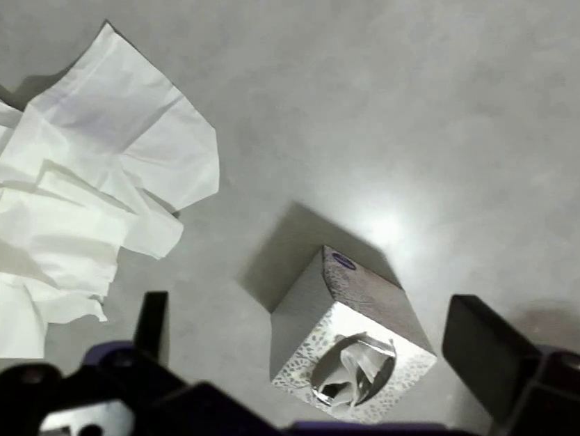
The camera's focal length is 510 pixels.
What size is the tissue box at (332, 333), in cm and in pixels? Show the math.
Physical size ≈ 16.5 cm
Edge pixels: (280, 302), (415, 383)
Size in the image = √((415 − 280)² + (383 − 302)²) = 157 px
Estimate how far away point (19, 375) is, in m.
0.105
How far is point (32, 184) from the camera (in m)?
0.538
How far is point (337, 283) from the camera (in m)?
0.489
